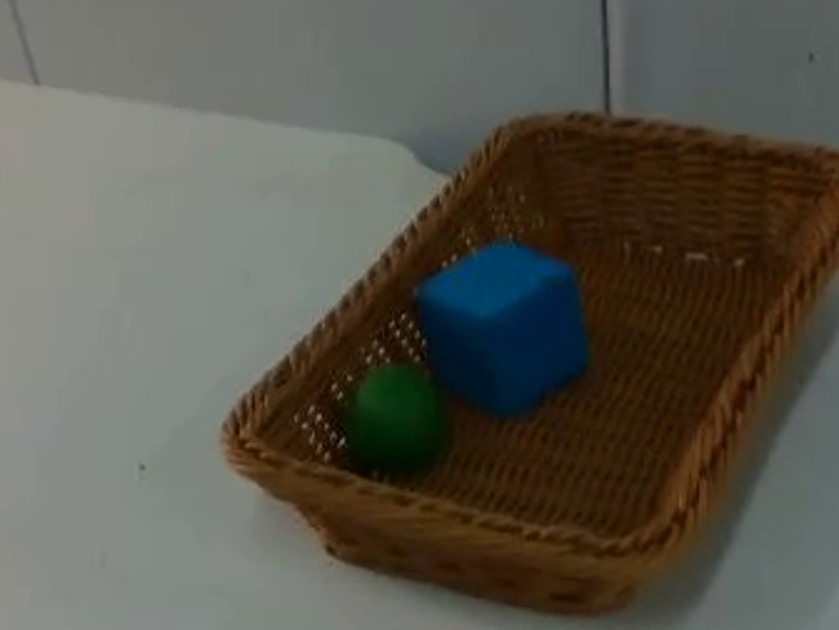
**quick q: the green ball or the blue block at pixel (498, 313), which is smaller in real life?**
the green ball

**The location of the green ball at pixel (398, 423): how do I move the blue block at pixel (498, 313) there, using the camera's left/right, up/down and forward/back? (Unit: cm)**
left 4.0 cm, down 4.6 cm, back 1.6 cm

**To reach the green ball, does the basket at pixel (702, 238) need to go left or right, judging by the image?**
left

